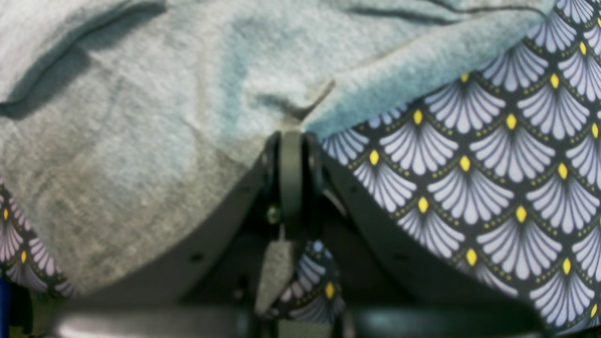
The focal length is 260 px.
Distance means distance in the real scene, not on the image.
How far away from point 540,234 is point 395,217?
0.200 ft

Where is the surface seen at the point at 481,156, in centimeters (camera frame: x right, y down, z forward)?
(8.1, -0.6, 11.5)

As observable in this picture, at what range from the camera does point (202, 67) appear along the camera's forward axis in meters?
0.125

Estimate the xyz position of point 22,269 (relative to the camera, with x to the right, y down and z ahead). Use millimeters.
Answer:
(-146, 52, 132)

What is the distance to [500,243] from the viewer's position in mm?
110

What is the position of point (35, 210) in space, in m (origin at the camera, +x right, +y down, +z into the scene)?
(-0.129, 0.020, 0.123)

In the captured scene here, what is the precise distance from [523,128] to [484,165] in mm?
24

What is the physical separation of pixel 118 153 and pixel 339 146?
0.106 m

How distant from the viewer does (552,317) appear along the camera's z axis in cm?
10.3

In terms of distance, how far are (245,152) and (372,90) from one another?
2.45 inches

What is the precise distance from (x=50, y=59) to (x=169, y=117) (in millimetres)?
73

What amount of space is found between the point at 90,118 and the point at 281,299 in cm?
12.8

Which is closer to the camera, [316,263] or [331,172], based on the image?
[331,172]

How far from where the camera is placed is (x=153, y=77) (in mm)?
126

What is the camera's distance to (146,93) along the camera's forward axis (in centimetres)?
12.5

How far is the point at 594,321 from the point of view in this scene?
10.2 cm

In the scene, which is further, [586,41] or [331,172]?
[586,41]

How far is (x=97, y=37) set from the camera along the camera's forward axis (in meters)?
0.131

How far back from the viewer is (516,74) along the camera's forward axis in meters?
0.115

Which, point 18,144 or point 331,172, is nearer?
point 331,172

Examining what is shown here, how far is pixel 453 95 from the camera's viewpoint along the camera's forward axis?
0.118 metres
